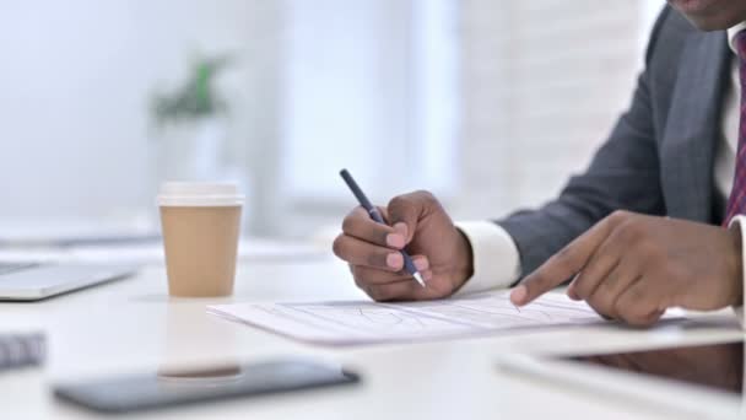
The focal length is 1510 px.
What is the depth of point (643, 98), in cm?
169.4
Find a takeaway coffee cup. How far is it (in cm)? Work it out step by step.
Location: (200, 237)
Endpoints: (199, 183), (201, 296)
Span in the image = sqrt((201 - 199)**2 + (296 - 183)**2) = 113 px
Physical span ~ 9.4 cm
Depth = focal length * physical span / span in the image = 1510 * 9.4 / 113 = 125.6 cm
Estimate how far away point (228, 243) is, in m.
1.272
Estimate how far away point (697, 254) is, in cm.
109.3
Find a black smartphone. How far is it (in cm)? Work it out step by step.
Location: (201, 385)
Endpoints: (57, 397), (356, 375)
Span in the image = sqrt((356 - 57)**2 + (397 - 375)**2) = 300 px
Physical span ~ 16.8 cm
Depth = focal length * physical span / span in the image = 1510 * 16.8 / 300 = 84.6 cm
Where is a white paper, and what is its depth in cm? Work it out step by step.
Location: (406, 319)
Endpoints: (211, 312), (598, 316)
Span in the image = sqrt((598 - 211)**2 + (316 - 312)**2) = 387 px
Physical span ~ 28.1 cm
Depth = focal length * physical span / span in the image = 1510 * 28.1 / 387 = 109.6 cm
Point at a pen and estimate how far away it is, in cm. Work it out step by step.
Location: (379, 220)
Endpoints: (342, 170), (423, 286)
Span in the image = sqrt((423 - 342)**2 + (286 - 170)**2) = 141 px
Physical span ~ 11.6 cm
Depth = focal length * physical span / span in the image = 1510 * 11.6 / 141 = 124.2 cm
